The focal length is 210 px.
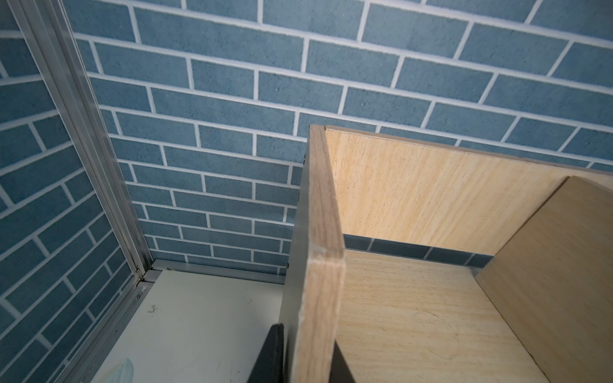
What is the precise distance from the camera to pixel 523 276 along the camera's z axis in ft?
0.584

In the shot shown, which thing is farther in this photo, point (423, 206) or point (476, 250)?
point (476, 250)

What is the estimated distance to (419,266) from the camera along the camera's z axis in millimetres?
227

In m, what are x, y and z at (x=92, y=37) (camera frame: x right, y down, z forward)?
(-0.276, -0.202, 0.282)

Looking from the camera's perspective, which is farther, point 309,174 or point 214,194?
point 214,194

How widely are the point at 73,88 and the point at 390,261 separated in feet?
1.540

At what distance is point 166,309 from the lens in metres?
0.410

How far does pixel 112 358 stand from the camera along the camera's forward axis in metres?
0.343

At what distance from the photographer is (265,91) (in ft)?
1.004

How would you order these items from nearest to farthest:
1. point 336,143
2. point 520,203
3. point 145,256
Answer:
point 336,143 < point 520,203 < point 145,256

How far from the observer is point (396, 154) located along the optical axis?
0.156 metres

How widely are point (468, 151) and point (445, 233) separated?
0.072 m

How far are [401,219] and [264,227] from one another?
0.309 metres

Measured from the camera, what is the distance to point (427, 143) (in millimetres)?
155

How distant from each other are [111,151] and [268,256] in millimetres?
344

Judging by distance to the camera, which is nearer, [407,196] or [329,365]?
[329,365]

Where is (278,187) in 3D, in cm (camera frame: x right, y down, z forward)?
(-4.1, -2.2, 38.9)

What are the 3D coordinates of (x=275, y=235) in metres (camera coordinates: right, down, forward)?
(-0.055, 0.069, 0.454)

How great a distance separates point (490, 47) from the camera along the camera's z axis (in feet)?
0.870

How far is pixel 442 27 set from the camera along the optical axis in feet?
0.844

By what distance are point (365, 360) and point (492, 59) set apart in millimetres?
357

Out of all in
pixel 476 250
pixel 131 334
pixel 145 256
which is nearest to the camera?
pixel 476 250

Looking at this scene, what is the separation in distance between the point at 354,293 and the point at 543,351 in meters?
0.139
